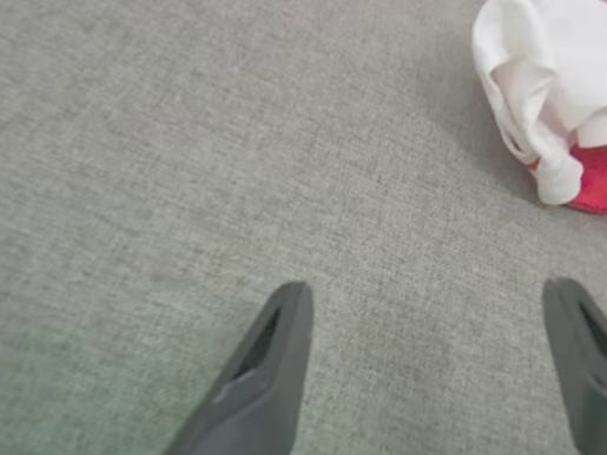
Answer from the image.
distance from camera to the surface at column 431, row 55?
8.9 inches.
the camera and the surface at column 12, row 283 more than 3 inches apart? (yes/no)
Yes.
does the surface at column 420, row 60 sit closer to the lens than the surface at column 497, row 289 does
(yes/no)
No.
